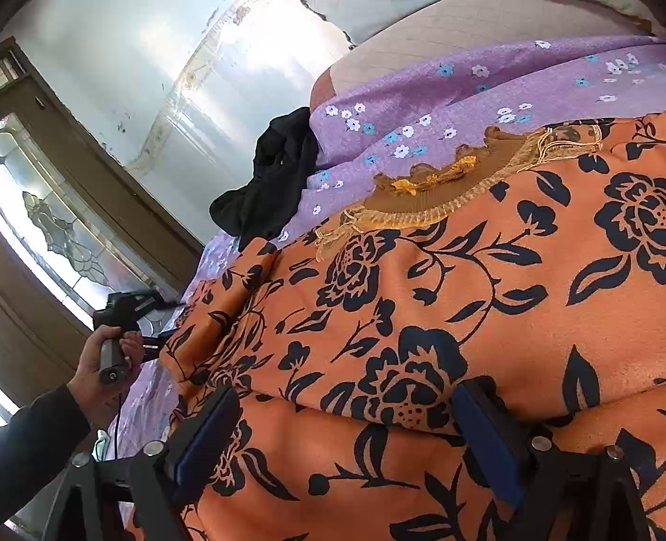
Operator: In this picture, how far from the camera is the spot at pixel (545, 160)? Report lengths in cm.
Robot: 14.8 cm
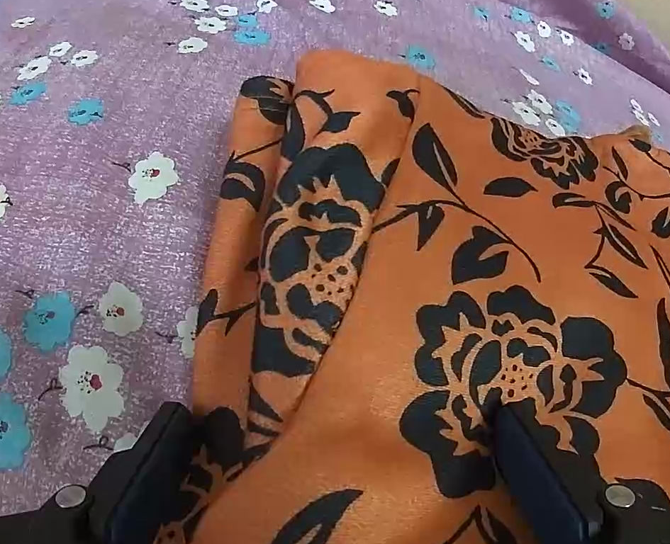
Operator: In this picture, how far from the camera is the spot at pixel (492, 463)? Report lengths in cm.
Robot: 8.8 cm
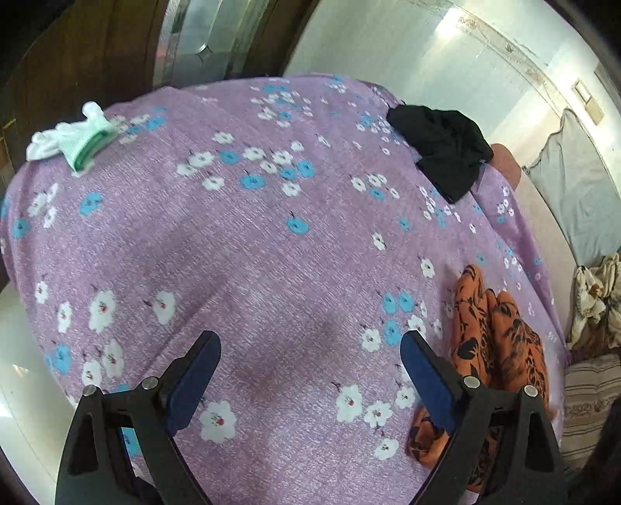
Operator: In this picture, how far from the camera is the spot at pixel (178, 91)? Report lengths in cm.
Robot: 26.8 cm
